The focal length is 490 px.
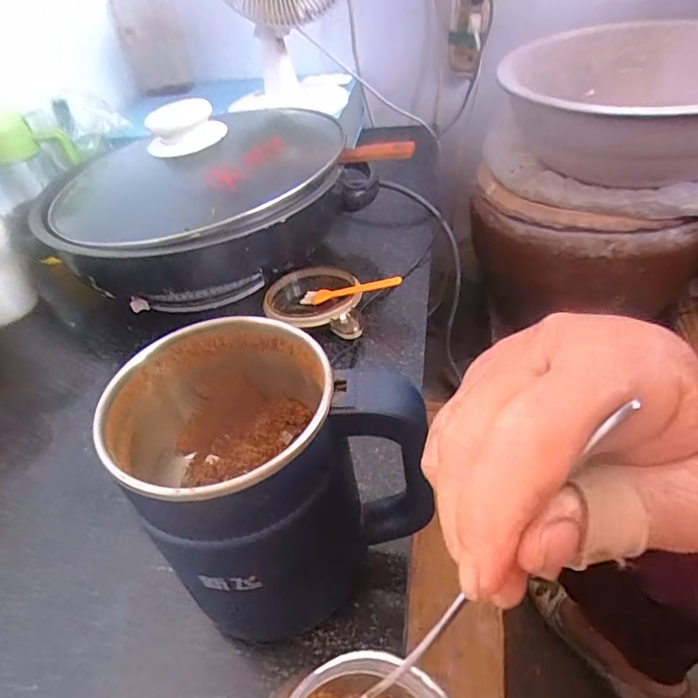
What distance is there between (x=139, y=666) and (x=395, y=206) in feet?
1.713

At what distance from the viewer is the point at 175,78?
862 millimetres

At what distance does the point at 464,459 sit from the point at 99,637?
278 mm

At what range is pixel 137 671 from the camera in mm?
274

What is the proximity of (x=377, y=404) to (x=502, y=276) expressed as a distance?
55.4 centimetres

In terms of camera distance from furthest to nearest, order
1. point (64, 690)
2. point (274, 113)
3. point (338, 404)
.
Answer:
point (274, 113) > point (64, 690) > point (338, 404)

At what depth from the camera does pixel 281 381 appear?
271 mm

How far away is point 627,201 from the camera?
21.92 inches

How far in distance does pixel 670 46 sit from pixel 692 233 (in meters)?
0.229

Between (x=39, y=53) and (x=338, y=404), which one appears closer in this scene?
(x=338, y=404)

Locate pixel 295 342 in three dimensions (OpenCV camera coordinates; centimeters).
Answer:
(-2.7, -0.3, 24.1)

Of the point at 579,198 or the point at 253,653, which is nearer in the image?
the point at 253,653

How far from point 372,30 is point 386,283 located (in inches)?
19.50

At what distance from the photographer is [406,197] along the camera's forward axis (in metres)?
0.599

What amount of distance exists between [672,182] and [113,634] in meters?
0.652

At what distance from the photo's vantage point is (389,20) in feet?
2.186

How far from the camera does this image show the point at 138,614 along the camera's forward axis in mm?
298

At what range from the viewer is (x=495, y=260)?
68.5cm

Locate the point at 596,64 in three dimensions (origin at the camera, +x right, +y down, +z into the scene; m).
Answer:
(0.339, -0.389, 0.668)

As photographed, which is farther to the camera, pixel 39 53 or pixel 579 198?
pixel 39 53

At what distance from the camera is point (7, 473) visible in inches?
15.34

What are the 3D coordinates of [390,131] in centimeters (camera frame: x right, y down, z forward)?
(6.8, -35.2, 79.2)

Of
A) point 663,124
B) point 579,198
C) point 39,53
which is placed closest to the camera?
point 663,124
